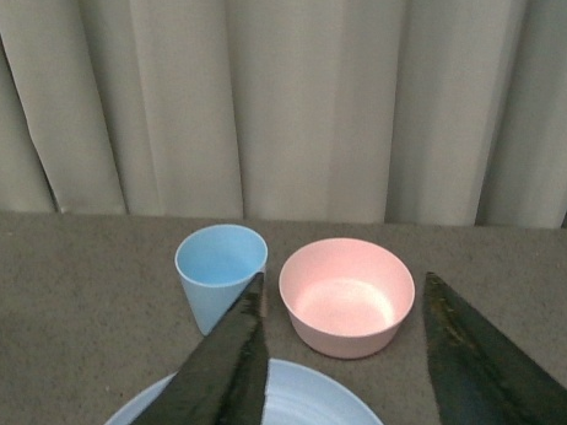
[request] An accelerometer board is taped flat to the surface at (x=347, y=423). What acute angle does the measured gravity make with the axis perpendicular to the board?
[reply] approximately 45 degrees
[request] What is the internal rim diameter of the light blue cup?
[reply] approximately 7.2 cm
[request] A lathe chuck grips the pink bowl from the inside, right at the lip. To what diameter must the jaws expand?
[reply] approximately 11.2 cm
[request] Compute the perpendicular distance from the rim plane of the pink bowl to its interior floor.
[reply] approximately 4.2 cm
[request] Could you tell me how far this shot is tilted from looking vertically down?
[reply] approximately 54 degrees
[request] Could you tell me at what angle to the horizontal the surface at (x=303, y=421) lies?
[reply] approximately 22 degrees
